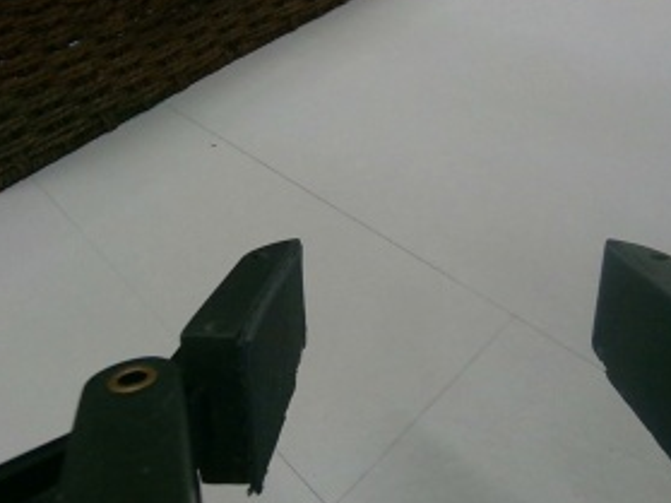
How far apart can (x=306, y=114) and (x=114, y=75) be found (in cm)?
12.4

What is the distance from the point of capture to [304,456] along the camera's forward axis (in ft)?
0.572

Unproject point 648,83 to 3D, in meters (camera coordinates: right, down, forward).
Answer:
(0.171, -0.093, 0.266)

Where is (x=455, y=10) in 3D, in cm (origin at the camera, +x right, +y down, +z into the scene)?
(8.8, -17.6, 37.3)

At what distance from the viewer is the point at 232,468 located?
0.075 meters

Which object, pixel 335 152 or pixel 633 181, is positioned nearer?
pixel 633 181

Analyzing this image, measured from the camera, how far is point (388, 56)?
13.61 inches

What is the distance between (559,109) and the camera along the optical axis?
268 millimetres

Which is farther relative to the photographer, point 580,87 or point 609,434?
point 580,87

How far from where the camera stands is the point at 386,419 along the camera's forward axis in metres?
0.175

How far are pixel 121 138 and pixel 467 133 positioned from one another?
215 mm

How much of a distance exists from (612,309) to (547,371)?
8.9 cm

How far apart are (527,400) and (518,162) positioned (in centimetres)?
12.6

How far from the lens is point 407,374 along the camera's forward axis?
0.607 feet

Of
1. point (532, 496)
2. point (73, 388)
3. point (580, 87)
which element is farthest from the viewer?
point (580, 87)

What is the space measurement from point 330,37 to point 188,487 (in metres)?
0.375

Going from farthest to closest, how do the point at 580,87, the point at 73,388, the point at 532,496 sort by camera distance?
1. the point at 580,87
2. the point at 73,388
3. the point at 532,496

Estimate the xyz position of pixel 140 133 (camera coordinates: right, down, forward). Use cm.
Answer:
(-12.0, -7.4, 34.3)

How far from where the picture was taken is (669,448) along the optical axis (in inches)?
2.92

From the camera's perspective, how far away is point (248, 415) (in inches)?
2.88

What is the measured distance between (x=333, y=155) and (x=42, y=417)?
174 millimetres

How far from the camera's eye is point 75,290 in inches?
10.11

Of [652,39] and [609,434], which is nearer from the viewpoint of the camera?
[609,434]
